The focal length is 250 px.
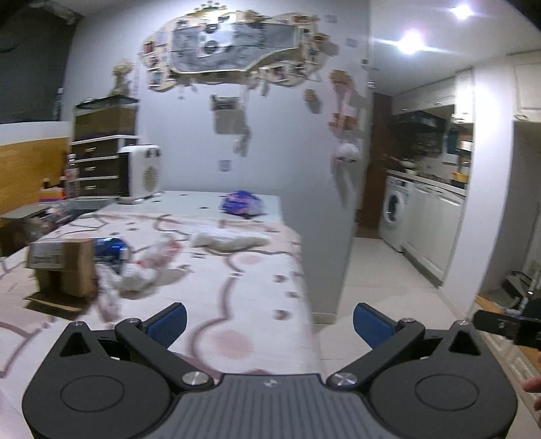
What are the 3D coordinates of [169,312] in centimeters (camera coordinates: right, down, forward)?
(-5.0, 3.3, 11.7)

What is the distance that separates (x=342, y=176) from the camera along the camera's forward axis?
1.167m

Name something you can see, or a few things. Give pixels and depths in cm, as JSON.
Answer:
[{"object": "crushed blue can", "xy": [110, 249], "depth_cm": 37.3}, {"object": "brown cardboard box", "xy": [62, 266], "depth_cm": 27.7}, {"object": "bench", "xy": [236, 304], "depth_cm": 35.7}]

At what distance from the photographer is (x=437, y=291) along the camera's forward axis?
1.820m

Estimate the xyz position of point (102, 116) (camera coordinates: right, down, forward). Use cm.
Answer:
(-78.2, -60.9, 87.2)

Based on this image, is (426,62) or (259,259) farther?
(426,62)

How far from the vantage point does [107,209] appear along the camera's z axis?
0.804 meters

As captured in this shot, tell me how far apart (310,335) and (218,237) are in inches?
11.79

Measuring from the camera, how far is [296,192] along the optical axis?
1.205 m

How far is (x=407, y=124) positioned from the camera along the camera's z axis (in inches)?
100.43

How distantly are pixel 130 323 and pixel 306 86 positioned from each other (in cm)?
122.8

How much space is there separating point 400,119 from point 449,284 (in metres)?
2.155

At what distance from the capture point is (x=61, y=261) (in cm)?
27.6

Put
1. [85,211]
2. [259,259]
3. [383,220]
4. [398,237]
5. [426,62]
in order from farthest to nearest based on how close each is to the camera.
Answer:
[383,220], [398,237], [426,62], [85,211], [259,259]

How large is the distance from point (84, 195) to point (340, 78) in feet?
4.437

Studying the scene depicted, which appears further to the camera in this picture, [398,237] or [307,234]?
[398,237]

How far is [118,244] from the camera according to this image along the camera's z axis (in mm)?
386

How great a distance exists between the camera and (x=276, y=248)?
1.839 ft
